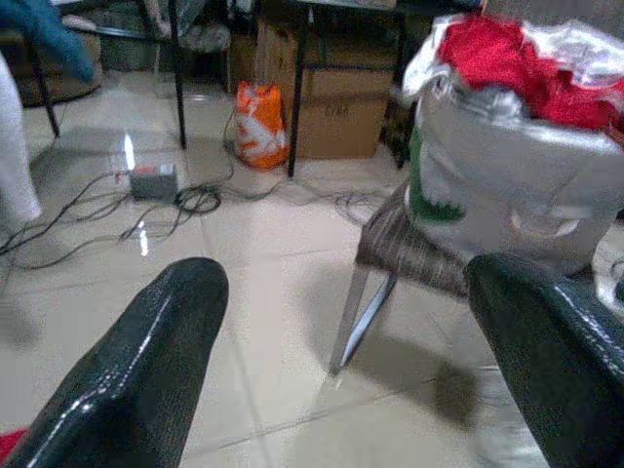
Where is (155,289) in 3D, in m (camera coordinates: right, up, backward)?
(-0.031, -0.011, -0.079)

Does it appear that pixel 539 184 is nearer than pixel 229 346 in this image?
Yes

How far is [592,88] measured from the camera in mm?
630

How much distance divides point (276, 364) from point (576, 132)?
0.79m

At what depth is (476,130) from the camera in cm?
56.3

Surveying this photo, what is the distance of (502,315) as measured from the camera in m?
0.09

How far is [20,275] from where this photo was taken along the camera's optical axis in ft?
3.69

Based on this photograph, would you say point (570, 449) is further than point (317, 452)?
No

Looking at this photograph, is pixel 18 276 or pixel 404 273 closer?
pixel 404 273

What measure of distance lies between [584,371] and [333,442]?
0.89 meters

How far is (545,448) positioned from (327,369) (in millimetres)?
963

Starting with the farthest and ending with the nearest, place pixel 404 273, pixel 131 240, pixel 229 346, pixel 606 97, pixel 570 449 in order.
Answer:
1. pixel 131 240
2. pixel 229 346
3. pixel 404 273
4. pixel 606 97
5. pixel 570 449

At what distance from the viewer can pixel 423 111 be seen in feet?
2.09

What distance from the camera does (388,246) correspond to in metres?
0.73

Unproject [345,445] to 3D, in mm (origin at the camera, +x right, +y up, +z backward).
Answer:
(68, -451, -846)

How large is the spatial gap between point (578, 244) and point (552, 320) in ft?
2.33

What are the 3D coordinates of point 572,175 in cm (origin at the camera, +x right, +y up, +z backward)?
(36.2, 8.1, -55.1)

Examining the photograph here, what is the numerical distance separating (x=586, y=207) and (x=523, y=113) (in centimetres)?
18.2

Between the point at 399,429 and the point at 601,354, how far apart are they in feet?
3.06

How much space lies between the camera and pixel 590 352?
0.202 ft

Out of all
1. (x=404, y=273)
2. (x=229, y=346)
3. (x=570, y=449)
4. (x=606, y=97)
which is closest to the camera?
(x=570, y=449)

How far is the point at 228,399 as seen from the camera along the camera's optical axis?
90.1cm

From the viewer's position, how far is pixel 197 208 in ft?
4.82
